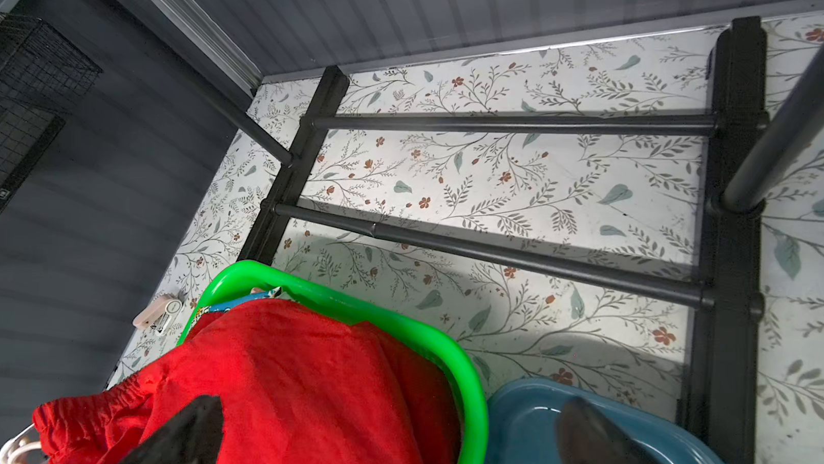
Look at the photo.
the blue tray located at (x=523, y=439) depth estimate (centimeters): 30.7
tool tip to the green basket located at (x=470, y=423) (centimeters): 18.7
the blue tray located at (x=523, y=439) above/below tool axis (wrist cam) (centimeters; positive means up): -21.2
